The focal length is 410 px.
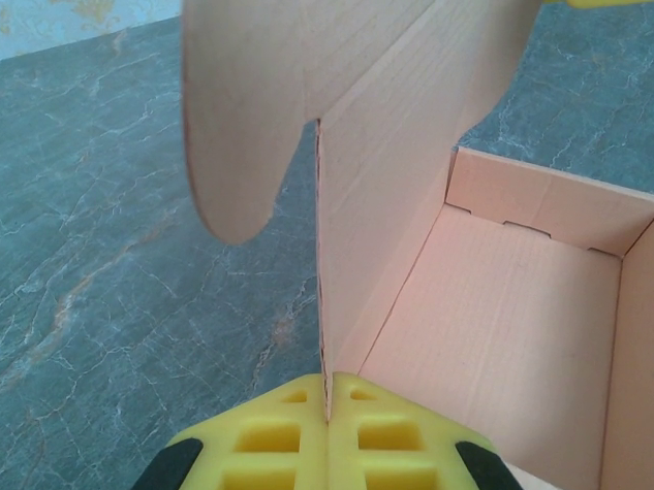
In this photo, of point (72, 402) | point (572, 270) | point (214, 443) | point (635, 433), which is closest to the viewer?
point (214, 443)

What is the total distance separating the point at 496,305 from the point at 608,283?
0.205 feet

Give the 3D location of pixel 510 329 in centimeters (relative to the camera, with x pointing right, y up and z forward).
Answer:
(9.0, -4.1, 19.8)

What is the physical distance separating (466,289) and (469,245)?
0.029 meters

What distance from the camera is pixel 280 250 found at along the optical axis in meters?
0.230

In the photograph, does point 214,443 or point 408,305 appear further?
point 408,305

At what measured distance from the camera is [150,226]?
23.9cm

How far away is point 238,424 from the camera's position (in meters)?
0.069

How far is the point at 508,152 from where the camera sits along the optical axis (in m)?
0.283

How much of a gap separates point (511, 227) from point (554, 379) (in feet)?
0.282

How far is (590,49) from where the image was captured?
1.200 ft

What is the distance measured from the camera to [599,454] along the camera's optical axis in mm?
167

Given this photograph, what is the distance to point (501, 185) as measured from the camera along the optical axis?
0.720 ft

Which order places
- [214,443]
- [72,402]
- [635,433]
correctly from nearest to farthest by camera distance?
[214,443] → [635,433] → [72,402]

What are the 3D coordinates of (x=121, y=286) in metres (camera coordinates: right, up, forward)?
(-0.110, -0.022, 0.215)

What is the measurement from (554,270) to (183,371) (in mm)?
196

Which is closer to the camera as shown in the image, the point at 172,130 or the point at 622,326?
the point at 622,326

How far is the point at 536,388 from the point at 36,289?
0.833 feet

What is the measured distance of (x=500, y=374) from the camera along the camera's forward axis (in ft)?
0.605

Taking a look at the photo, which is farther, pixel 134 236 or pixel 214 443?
pixel 134 236

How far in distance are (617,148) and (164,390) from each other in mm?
327

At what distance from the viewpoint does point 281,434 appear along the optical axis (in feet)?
0.235

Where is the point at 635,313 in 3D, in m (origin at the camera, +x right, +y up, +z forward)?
(0.140, -0.031, 0.184)
